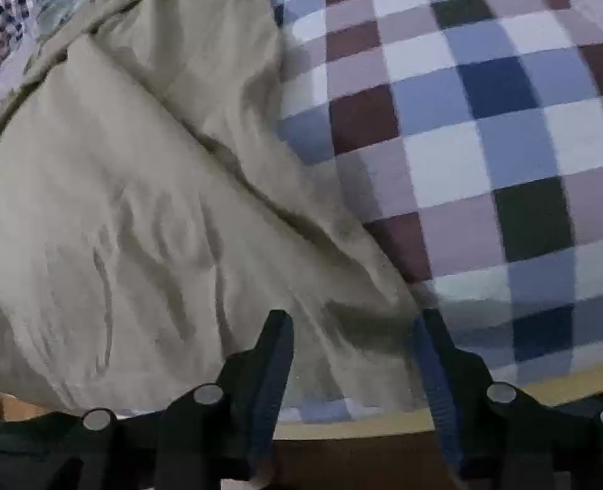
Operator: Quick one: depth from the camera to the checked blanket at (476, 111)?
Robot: approximately 115 millimetres
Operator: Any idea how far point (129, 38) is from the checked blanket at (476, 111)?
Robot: approximately 236 millimetres
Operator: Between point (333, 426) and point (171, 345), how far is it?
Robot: approximately 83 millimetres
